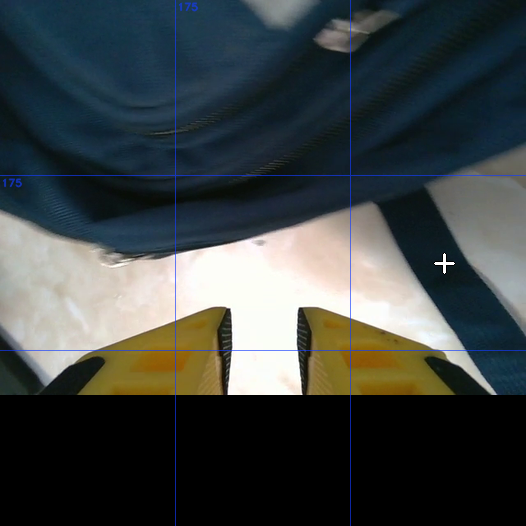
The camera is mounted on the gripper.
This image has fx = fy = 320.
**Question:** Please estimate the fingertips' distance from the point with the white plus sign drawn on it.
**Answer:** 102 millimeters

